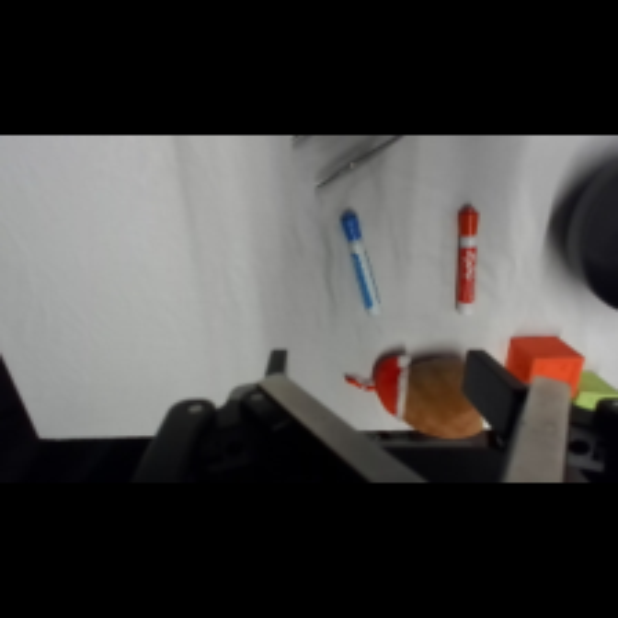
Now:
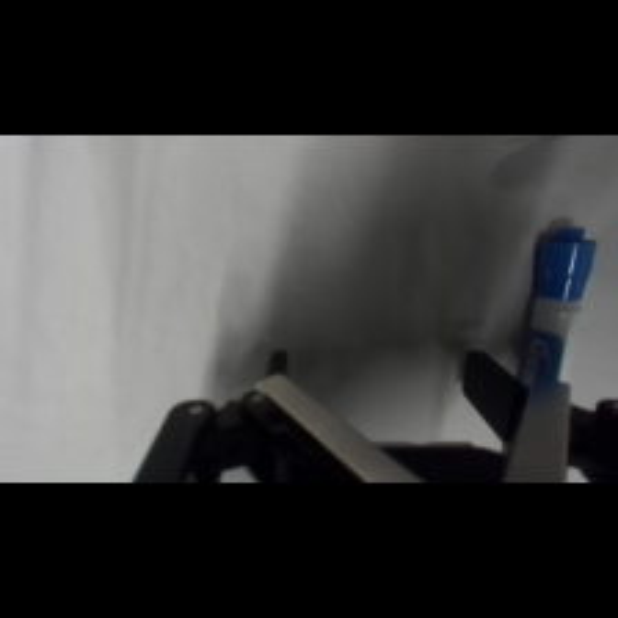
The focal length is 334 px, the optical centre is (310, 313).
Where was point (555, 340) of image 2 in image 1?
[356, 255]
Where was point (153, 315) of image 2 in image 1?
[209, 290]
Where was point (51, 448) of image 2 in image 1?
[187, 354]
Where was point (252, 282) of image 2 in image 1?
[241, 267]
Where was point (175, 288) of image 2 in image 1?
[213, 277]
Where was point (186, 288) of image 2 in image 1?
[217, 276]
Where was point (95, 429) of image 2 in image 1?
[201, 342]
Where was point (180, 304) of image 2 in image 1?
[217, 283]
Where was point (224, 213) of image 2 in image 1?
[222, 245]
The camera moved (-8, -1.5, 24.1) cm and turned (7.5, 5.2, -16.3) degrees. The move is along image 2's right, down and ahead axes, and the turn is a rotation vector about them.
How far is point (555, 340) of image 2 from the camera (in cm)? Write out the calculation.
In image 1: (356, 255)
Lens distortion: small
Without the rotation = (356, 255) rotated by (-7.5, -5.2, 16.3) degrees = (333, 310)
Shift in x = 333 − 555 = -222 px
Pixels from centre = 333 − 310 = 23 px
Depth = (focal length × move right − pixels from centre × move ahead) / shift = (334 × (-8) − 23 × 24.1) / (-222) = (-2672 − 554.3) / (-222) = -3226.3 / (-222) = 14.5 cm
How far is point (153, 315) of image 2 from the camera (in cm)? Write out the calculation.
In image 1: (209, 290)
Lens distortion: small
Without the rotation = (209, 290) rotated by (-7.5, -5.2, 16.3) degrees = (181, 301)
Shift in x = 181 − 153 = 28 px
Pixels from centre = 181 − 310 = -129 px
Depth = (focal length × move right − pixels from centre × move ahead) / shift = (334 × (-8) − (-129) × 24.1) / 28 = (-2672 − (-3108.9)) / 28 = 436.9 / 28 = 15.6 cm
